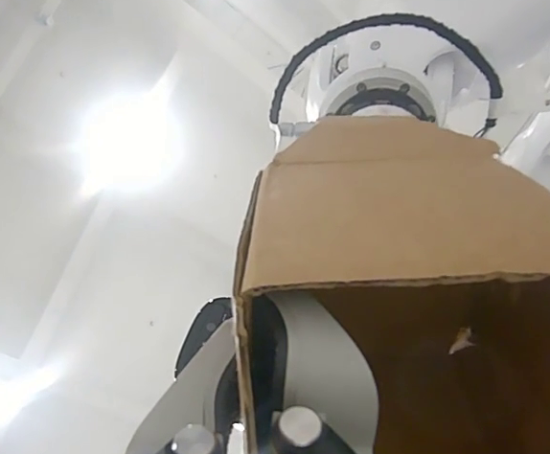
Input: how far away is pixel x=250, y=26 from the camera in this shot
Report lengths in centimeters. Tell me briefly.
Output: Estimated at 491 cm.
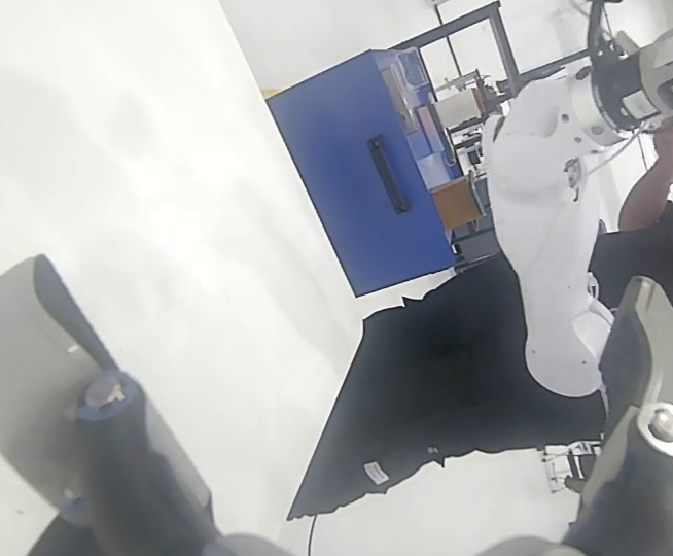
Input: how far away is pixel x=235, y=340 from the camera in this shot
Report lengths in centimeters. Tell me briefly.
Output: Estimated at 50 cm.
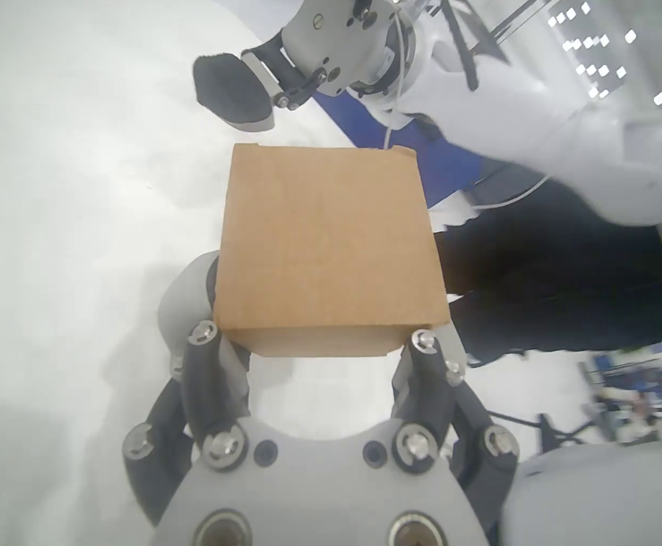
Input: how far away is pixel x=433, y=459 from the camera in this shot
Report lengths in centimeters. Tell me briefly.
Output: Estimated at 6 cm.
